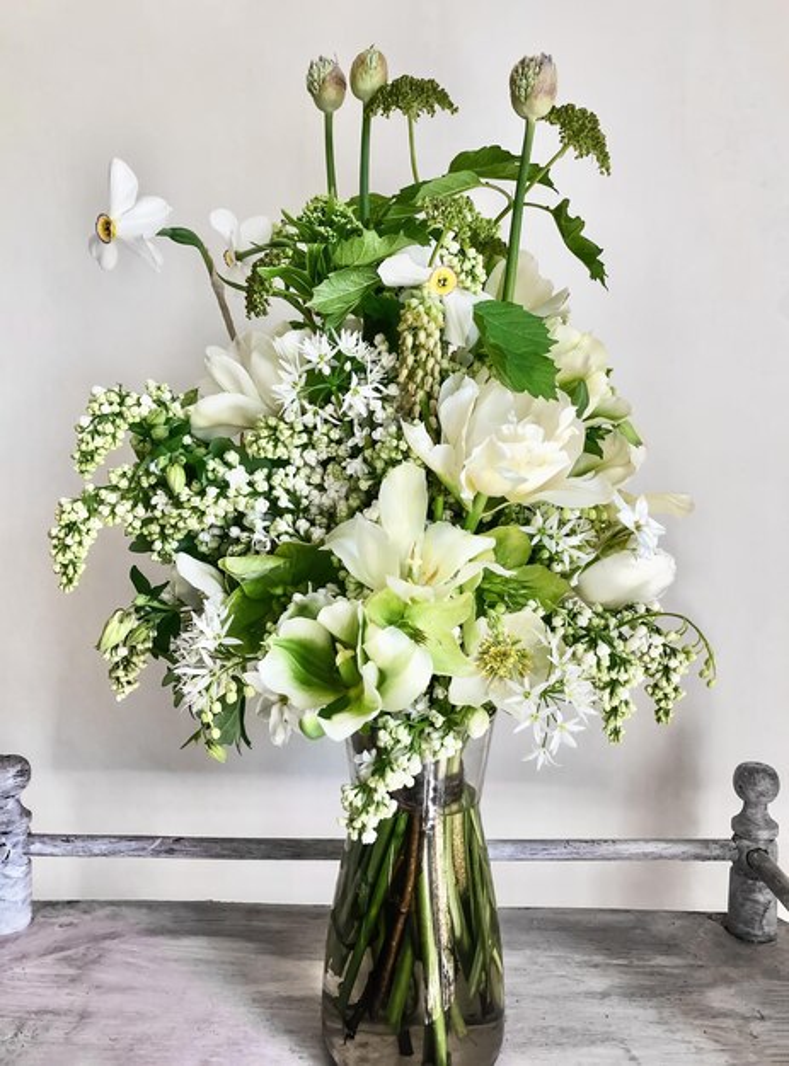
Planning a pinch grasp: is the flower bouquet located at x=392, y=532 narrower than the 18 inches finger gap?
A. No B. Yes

B. Yes

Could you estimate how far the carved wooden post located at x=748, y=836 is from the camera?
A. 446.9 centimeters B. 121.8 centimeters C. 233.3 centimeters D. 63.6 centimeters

B. 121.8 centimeters

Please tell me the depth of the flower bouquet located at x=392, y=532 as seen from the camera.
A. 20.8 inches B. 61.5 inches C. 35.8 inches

C. 35.8 inches

